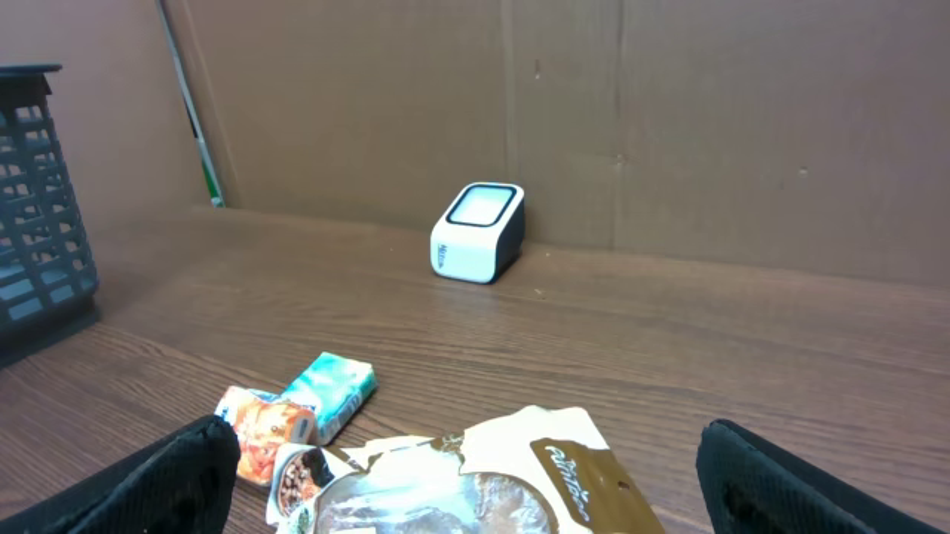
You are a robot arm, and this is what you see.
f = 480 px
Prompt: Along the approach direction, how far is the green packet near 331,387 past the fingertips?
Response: 228mm forward.

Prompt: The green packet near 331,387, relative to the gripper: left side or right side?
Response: Easy: left.

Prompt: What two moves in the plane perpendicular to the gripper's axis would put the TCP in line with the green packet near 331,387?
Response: It's 110mm left and 171mm down in the gripper's frame.

